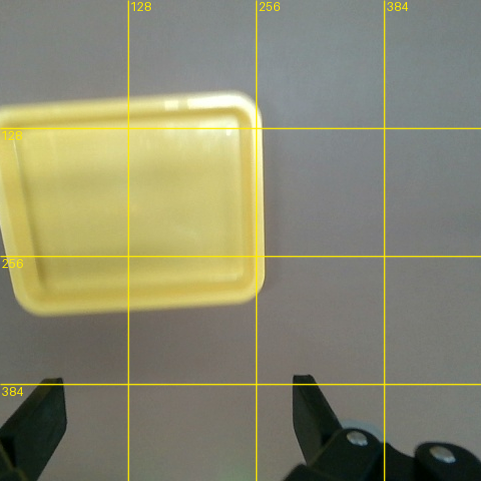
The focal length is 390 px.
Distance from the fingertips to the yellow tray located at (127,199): 15 inches.
